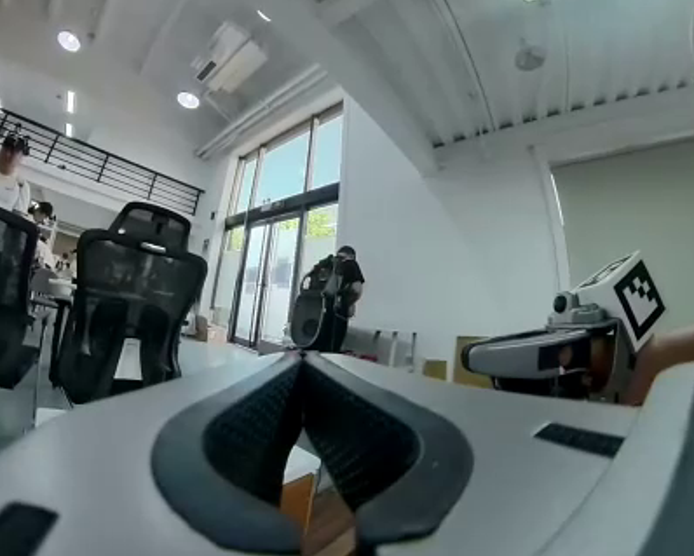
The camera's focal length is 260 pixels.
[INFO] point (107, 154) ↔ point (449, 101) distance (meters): 6.45
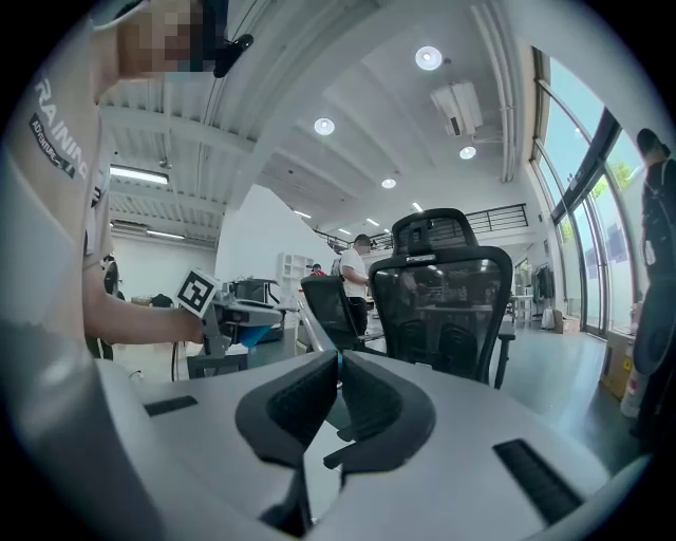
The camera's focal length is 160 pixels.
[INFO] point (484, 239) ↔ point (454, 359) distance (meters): 5.44
